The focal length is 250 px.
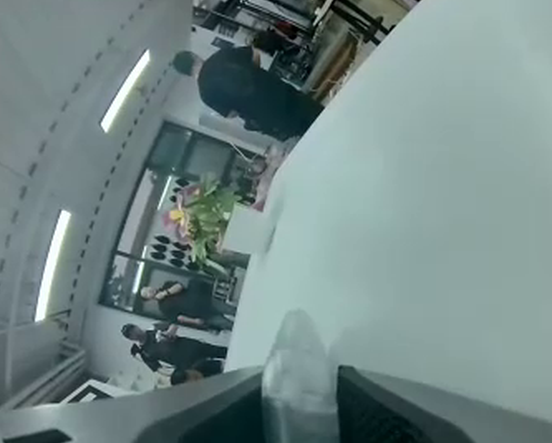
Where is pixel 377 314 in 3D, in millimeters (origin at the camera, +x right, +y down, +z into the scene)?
(54, 51, 123)

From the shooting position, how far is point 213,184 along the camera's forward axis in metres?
0.368

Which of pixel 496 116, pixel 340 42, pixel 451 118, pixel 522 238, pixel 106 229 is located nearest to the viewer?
pixel 522 238

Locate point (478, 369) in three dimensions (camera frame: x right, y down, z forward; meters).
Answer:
(0.069, 0.051, 0.061)

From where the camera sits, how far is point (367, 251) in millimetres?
151

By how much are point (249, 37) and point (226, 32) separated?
0.494 meters

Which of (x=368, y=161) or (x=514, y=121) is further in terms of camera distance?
(x=368, y=161)

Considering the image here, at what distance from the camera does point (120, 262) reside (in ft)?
13.807

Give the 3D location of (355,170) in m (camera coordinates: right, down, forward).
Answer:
(0.064, -0.043, 0.198)

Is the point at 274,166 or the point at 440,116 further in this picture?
the point at 274,166

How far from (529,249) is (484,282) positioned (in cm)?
2.0

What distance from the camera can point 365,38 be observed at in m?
2.952

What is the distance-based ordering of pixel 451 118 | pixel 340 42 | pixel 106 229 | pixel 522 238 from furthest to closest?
1. pixel 106 229
2. pixel 340 42
3. pixel 451 118
4. pixel 522 238

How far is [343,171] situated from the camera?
219 millimetres

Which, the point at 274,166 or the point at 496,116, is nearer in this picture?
the point at 496,116

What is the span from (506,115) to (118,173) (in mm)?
5107

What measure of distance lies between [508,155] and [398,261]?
7.3 cm

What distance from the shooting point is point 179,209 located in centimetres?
35.4

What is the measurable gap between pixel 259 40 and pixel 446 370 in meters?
6.112

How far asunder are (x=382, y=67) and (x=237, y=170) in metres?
5.040

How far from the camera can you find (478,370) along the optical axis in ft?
0.198

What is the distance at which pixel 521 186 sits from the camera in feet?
0.213

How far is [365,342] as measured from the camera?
4.87 inches
